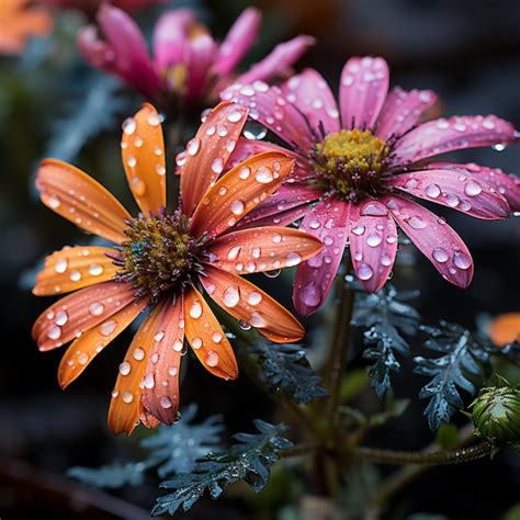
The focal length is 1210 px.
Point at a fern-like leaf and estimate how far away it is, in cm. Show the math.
Location: (161, 453)
Edges: (86, 483), (223, 426)
Span in pixels = √((223 − 86)² + (483 − 426)²) = 148 px
True span ≈ 3.0 cm
Depth = focal length × true span ÷ span in pixels = 1210 × 3.0 ÷ 148 = 24.5 cm
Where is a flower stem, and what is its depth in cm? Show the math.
Location: (339, 347)
Edges: (332, 421), (348, 269)
Span in pixels = √((348 − 332)² + (421 − 269)²) = 153 px
True span ≈ 3.0 cm
Depth = focal length × true span ÷ span in pixels = 1210 × 3.0 ÷ 153 = 23.7 cm
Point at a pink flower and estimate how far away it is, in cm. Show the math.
Location: (182, 54)
Edges: (81, 49), (296, 58)
Span in pixels = √((296 − 81)² + (58 − 49)²) = 215 px
True span ≈ 4.9 cm
Depth = focal length × true span ÷ span in pixels = 1210 × 4.9 ÷ 215 = 27.6 cm
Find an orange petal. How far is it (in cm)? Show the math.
Location: (133, 376)
Edges: (116, 433), (162, 301)
Span in pixels = √((162 − 116)² + (433 − 301)²) = 140 px
True span ≈ 2.4 cm
Depth = focal length × true span ÷ span in pixels = 1210 × 2.4 ÷ 140 = 20.7 cm
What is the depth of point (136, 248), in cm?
22.9
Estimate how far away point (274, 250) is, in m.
0.20
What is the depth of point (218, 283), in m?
0.21
